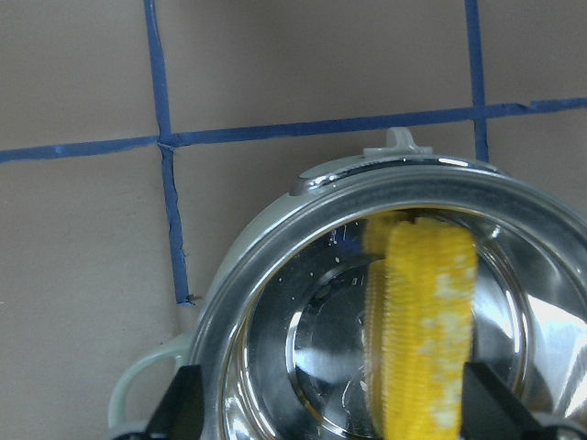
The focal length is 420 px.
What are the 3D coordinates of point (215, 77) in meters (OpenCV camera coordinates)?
(-0.065, -0.111, 0.332)

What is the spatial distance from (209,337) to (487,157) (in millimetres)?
266

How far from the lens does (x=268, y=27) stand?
0.33m

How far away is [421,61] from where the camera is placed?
34.0 cm

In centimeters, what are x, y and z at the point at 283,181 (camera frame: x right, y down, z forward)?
(-1.1, -3.1, 34.1)

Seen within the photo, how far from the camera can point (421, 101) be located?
1.122ft

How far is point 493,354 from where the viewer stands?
0.28 metres

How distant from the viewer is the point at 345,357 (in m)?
0.29

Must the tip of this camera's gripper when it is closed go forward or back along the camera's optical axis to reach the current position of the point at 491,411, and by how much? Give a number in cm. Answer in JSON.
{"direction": "back", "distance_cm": 3.8}

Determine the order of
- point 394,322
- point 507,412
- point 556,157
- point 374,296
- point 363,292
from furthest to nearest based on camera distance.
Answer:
1. point 556,157
2. point 363,292
3. point 374,296
4. point 394,322
5. point 507,412

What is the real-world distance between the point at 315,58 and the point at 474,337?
0.778 feet

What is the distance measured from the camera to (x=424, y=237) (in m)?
0.23

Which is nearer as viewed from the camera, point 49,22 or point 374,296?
point 374,296

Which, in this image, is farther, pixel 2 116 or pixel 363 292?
pixel 2 116

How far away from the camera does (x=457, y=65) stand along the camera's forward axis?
1.119 ft

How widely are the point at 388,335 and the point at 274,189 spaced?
5.93 inches

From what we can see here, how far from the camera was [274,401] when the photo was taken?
28.4cm

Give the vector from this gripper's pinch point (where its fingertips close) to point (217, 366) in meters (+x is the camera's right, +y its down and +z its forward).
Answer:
(-0.052, 0.015, 0.051)

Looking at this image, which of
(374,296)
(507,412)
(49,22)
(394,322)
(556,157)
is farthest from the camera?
(556,157)

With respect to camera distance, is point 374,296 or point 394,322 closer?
point 394,322

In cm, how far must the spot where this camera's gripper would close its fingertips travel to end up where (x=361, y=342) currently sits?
13.3

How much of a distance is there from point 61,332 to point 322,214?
260 mm

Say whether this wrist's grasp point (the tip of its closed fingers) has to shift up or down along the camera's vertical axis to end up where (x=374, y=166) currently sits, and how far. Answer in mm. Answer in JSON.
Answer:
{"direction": "up", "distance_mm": 85}

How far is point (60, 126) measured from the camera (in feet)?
1.07

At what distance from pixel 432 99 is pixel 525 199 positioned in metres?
0.15

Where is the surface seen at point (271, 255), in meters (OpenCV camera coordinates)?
(-0.012, 0.017, 0.204)

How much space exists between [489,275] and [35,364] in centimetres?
35.1
